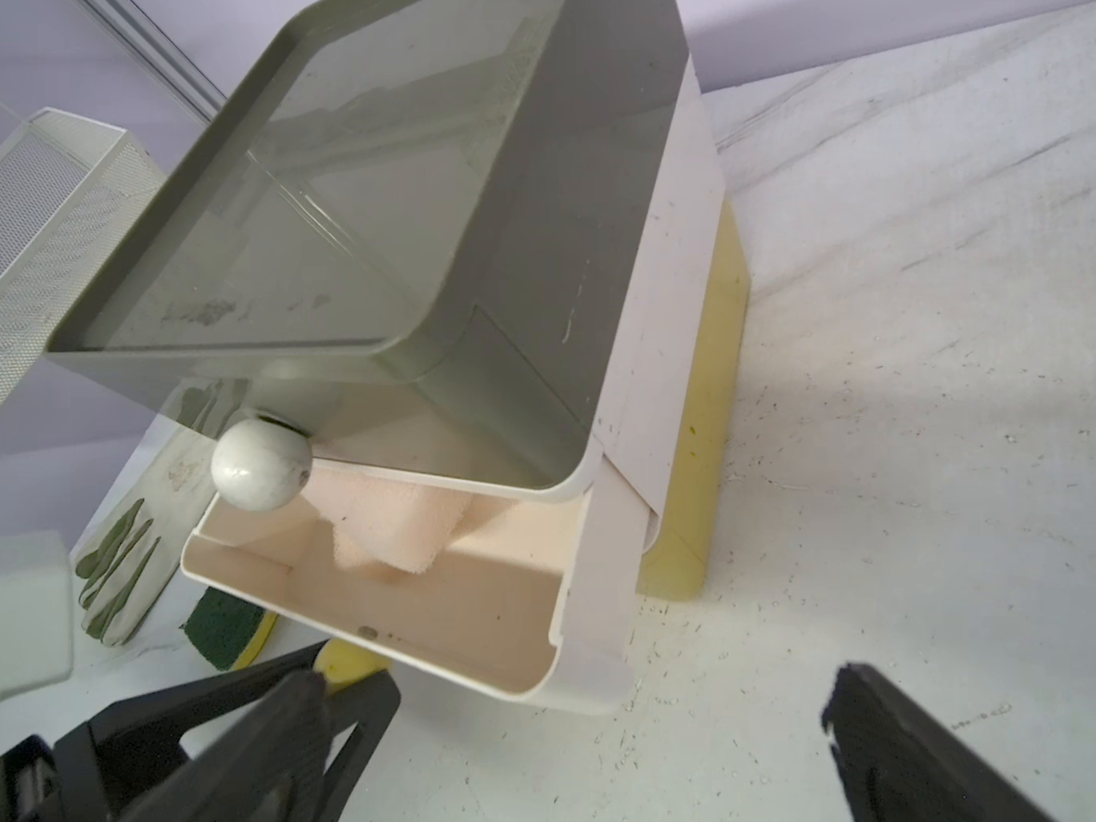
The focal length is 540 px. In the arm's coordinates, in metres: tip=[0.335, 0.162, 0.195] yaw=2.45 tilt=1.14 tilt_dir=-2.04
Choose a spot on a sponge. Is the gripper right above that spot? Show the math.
Sponge: pixel (397, 528)
Spot straight below the gripper: (761, 764)
Gap right in the image ≈ -0.104 m
Gap up in the image ≈ 0.067 m
Image right, in the arm's axes = (cos(yaw), sin(yaw)) = (cos(2.45), sin(2.45)) = (-0.770, 0.638)
Image up, in the arm's axes = (-sin(yaw), cos(yaw)) = (-0.638, -0.770)
Move = gap right · image right + gap up · image up = -0.104 · (-0.770, 0.638) + 0.067 · (-0.638, -0.770) = (0.037, -0.118) m
New position = tip + move = (0.335, 0.162) + (0.037, -0.118) = (0.372, 0.044) m
Distance to move = √(0.037² + (-0.118)²) = 0.124 m
Lined up (within 0.02 m)? 0.124 ≥ 0.02, so no
